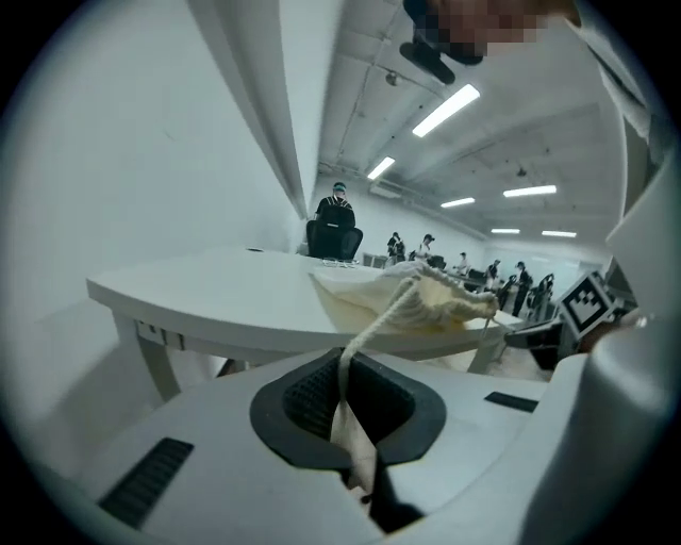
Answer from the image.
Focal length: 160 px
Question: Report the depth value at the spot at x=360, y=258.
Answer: about 5.53 metres

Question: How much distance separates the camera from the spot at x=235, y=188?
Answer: about 0.66 metres

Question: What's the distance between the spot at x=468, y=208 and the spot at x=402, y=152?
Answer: about 3.99 metres

